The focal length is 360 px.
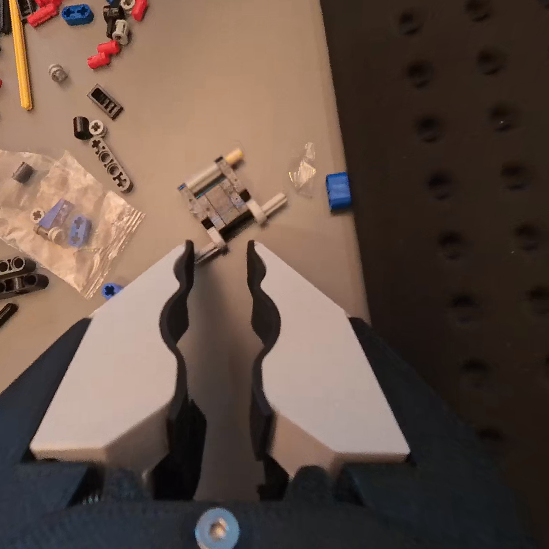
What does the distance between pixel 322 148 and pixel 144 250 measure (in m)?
0.091

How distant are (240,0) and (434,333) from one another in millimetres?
171

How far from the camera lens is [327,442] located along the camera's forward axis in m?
0.066

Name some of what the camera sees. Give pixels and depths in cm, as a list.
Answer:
- dark perforated panel [485, 180]: 13.9 cm

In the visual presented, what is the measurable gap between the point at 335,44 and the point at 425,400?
147mm

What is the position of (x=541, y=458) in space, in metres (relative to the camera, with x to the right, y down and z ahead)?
(0.082, 0.058, 0.126)

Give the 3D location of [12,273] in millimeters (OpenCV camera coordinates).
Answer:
(-122, -1, 148)

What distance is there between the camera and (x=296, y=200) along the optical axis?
15.9 centimetres

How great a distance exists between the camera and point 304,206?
0.159m

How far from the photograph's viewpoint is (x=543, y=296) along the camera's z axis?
0.436 feet

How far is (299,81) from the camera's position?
0.166 meters

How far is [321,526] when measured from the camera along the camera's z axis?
50mm

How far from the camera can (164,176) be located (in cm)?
16.1

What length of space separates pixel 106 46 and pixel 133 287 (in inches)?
5.35

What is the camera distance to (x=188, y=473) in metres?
0.142
